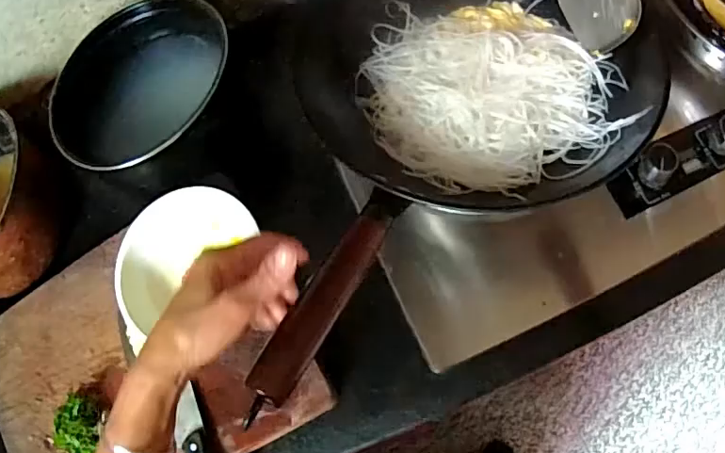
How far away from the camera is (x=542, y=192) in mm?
500

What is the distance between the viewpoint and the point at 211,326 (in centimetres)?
34.8

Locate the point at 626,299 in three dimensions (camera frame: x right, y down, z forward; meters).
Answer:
(0.275, 0.076, 0.554)

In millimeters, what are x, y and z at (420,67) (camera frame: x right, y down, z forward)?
(57, -164, 579)

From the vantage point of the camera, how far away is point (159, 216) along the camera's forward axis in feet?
1.961

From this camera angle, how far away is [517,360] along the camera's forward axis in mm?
574

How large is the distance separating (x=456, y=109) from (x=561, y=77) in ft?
0.397

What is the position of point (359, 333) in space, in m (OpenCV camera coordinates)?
(-0.004, 0.111, 0.595)

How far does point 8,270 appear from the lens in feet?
2.075

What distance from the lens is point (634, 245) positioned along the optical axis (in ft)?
2.821

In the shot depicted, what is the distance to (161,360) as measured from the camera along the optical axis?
34.6 cm

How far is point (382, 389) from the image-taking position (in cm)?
58.5

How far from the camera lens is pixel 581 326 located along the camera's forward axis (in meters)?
0.561
